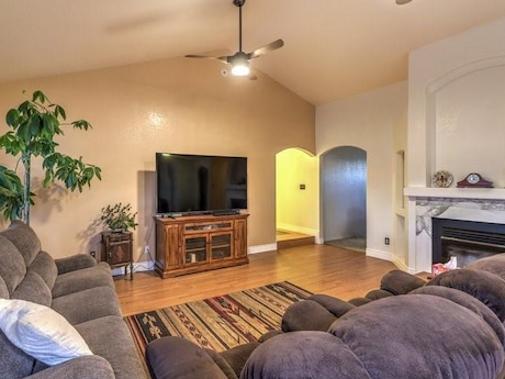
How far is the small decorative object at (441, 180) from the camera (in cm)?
402.0
